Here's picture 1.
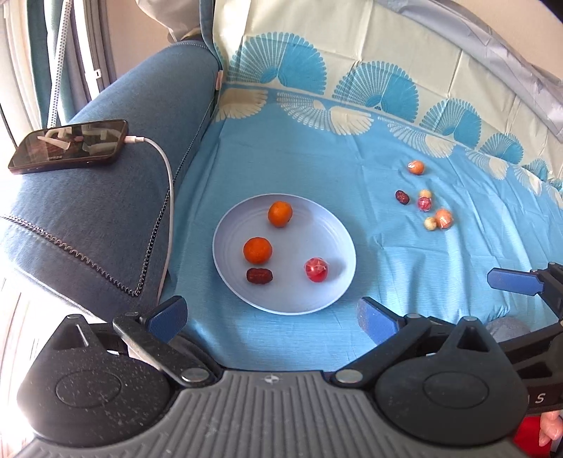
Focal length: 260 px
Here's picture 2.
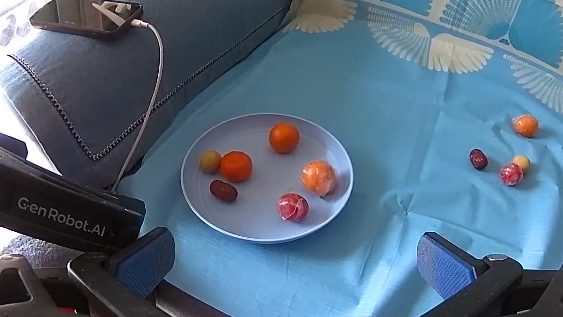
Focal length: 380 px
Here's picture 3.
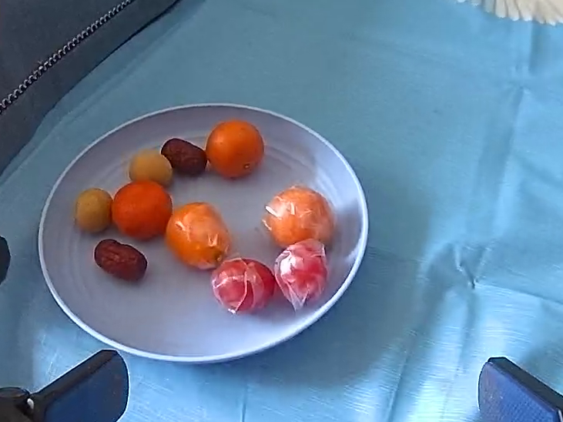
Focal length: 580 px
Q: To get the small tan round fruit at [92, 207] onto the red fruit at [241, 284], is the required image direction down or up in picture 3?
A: down
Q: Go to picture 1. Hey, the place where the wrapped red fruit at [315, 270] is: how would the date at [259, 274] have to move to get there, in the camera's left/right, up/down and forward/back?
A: right: 7.4 cm, then up: 0.5 cm, then forward: 0.9 cm
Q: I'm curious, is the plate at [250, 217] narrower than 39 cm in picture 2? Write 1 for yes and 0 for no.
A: 1
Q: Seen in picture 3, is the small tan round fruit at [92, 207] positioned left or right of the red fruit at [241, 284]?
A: left
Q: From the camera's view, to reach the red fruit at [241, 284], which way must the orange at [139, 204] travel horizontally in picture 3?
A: right
